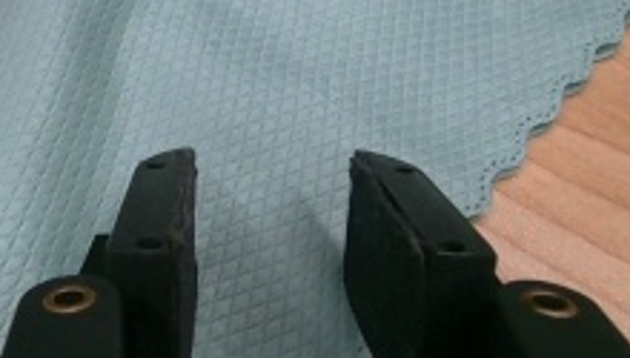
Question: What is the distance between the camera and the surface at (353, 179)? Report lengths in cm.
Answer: Roughly 9.5 cm from the viewpoint.

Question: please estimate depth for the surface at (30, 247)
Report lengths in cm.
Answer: It's about 9.4 cm away.

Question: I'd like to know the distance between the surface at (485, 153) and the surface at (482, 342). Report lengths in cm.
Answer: approx 6.1 cm

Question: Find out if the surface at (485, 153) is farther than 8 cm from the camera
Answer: yep

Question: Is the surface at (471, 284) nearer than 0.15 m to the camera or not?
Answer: yep

